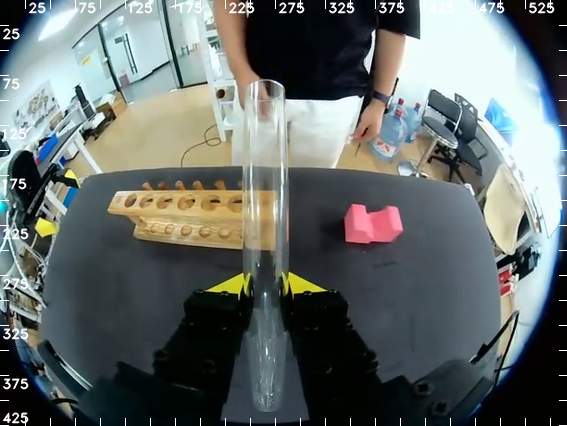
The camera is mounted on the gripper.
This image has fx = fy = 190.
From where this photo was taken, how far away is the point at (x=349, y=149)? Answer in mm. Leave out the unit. 1503
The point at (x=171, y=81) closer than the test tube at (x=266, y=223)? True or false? false
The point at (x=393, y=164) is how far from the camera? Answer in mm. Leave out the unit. 1413
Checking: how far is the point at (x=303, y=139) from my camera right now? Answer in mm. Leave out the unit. 498
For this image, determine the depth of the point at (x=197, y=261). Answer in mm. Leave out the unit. 239
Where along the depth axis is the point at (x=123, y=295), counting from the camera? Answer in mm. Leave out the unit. 198
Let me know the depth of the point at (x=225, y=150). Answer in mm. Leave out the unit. 1542
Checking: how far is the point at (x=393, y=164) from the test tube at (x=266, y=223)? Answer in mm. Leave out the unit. 1757
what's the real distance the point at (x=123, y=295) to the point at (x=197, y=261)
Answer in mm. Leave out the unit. 151
